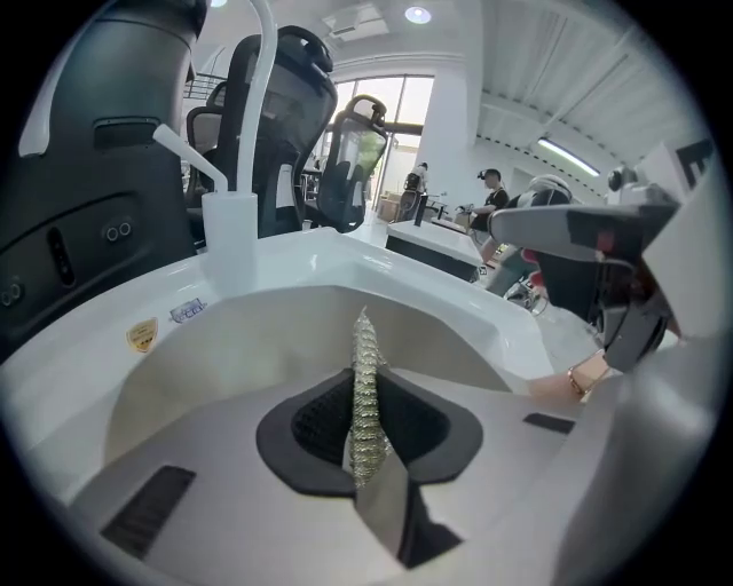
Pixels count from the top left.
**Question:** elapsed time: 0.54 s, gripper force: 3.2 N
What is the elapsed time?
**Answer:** 0.54 s

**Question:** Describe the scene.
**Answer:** A fisheye view shows a white basin, with a white faucet-like fixture on its left rim, and a scaly, ridged, silvery-green object upright in front of the gripper. Black mesh-backed office chairs stand behind it on the left, and people are visible further back. The room is bright, with large windows and a white ceiling.

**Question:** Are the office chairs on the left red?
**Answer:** No, the office chairs are black.

**Question:** Which would the camera see as farther away: the point seen at x=364, y=345 or the spot at x=394, y=319?
**Answer:** The spot at x=394, y=319.

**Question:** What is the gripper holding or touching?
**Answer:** A scaly, ridged silvery-green object

